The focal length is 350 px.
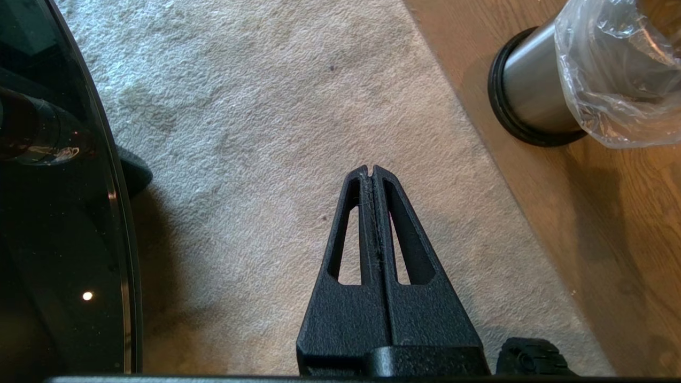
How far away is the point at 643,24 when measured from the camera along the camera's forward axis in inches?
14.07

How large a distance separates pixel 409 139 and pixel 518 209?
9.66 inches

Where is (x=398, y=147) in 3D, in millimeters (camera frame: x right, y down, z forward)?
(109, -83, 663)

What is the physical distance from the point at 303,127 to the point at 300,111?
0.100 feet

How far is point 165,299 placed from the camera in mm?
635

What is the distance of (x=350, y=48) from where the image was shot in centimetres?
67.4

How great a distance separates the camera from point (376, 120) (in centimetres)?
66.5

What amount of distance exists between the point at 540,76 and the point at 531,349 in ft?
1.447

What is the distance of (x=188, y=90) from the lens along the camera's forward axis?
66.1 centimetres

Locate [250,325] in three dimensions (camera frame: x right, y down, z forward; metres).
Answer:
(-0.165, 0.245, 0.636)

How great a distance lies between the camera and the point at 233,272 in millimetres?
641

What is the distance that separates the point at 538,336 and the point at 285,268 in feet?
1.593

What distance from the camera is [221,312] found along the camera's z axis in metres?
0.636

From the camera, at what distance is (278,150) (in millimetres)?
657

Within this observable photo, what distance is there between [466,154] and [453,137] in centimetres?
4.0

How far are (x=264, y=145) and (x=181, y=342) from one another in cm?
39.3

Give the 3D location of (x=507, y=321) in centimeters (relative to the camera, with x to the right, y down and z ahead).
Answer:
(31.1, 24.4, 64.7)

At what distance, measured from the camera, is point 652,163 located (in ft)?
2.211
